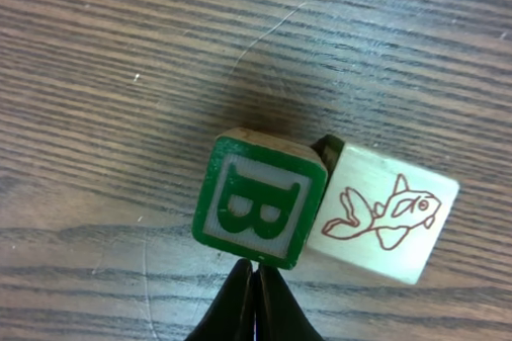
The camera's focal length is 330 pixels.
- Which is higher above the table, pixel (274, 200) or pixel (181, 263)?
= pixel (274, 200)
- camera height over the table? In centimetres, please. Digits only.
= 11.1
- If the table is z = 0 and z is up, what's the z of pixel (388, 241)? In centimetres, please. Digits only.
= 3.1
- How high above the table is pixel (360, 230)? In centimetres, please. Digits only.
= 3.1
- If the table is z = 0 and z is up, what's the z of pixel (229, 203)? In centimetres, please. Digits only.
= 3.1
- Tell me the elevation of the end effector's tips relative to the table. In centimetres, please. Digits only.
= 2.3
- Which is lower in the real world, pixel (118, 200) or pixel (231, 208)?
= pixel (118, 200)
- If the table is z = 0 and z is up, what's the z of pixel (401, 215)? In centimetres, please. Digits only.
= 3.1
